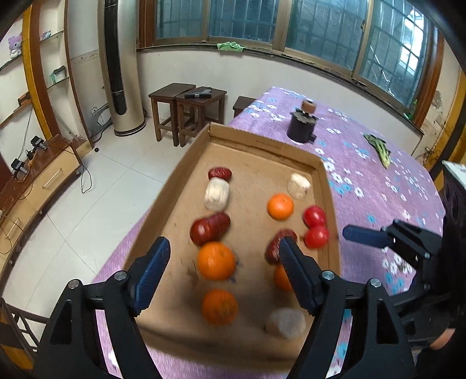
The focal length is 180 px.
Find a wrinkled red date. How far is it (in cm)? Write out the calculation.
Location: (222, 173)
Endpoints: (208, 172), (231, 175)
Size in the image = sqrt((231 - 208)^2 + (175 - 172)^2) = 23 px
Real size ≈ 3.2 cm
Distance from the camera = focal length * real size / size in the image = 180 * 3.2 / 23 = 25.0 cm
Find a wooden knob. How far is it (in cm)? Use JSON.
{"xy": [308, 107], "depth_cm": 32.0}
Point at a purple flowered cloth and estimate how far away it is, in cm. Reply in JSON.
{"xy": [371, 195], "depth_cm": 27.9}
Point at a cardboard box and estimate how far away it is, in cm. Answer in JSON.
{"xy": [172, 325], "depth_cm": 12.9}
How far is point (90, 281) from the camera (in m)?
0.735
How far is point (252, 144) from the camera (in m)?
0.286
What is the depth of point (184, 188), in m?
0.233
